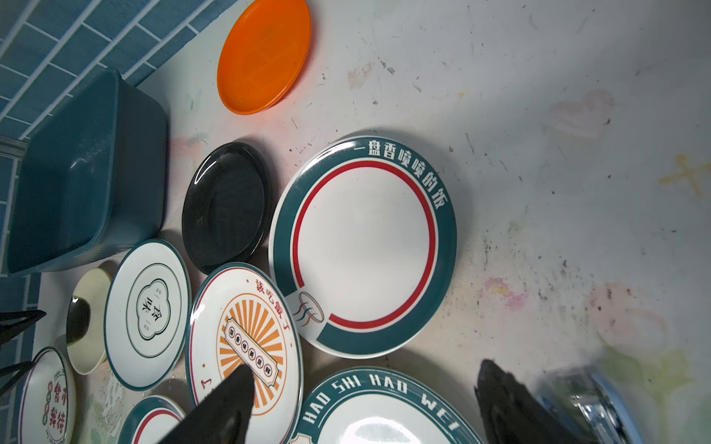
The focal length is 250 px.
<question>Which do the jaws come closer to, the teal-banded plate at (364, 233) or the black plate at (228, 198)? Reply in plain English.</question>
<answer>closer: the teal-banded plate</answer>
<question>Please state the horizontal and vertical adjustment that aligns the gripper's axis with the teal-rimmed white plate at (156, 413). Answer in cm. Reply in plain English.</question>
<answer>To line the gripper up with the teal-rimmed white plate at (156, 413) in its own frame, it should move 25.5 cm to the left and 24.3 cm down.</answer>
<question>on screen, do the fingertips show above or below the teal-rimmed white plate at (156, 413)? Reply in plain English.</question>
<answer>The fingertips appear above the teal-rimmed white plate at (156, 413) in the photo.</answer>
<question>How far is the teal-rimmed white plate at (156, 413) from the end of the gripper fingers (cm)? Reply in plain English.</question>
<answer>The fingertips are 37.3 cm from the teal-rimmed white plate at (156, 413).</answer>
